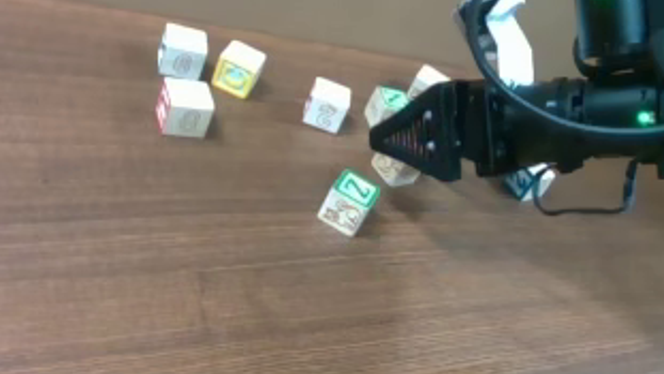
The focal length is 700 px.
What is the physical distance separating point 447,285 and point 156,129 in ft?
0.763

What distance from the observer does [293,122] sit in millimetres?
578

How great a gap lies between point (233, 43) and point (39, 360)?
0.299 metres

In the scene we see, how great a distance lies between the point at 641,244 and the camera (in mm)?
649

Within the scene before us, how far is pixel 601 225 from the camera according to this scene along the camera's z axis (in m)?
0.644

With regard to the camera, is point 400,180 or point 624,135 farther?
point 400,180

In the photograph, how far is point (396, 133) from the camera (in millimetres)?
494

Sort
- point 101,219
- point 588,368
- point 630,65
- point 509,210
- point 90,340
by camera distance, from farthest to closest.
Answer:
point 509,210 > point 588,368 > point 101,219 > point 630,65 > point 90,340

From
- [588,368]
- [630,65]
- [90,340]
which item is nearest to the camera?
[90,340]

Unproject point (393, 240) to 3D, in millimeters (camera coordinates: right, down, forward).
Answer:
(47, 40, 515)

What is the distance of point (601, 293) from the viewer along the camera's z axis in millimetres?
564

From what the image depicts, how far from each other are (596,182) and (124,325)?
1.673 ft

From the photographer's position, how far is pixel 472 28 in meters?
0.462

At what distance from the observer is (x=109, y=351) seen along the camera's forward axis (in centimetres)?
37.2

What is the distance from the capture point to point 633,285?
1.936 ft

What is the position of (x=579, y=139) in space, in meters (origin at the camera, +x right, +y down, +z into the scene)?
(0.158, -0.030, 0.425)

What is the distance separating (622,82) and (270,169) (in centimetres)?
25.7

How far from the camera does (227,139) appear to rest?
0.531 m

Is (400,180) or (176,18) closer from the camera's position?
(400,180)

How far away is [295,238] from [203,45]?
17.9 cm

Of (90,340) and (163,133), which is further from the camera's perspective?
(163,133)

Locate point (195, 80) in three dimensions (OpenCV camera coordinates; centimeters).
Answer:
(-10.4, -8.4, 57.0)

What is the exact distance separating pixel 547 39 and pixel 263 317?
0.543 metres
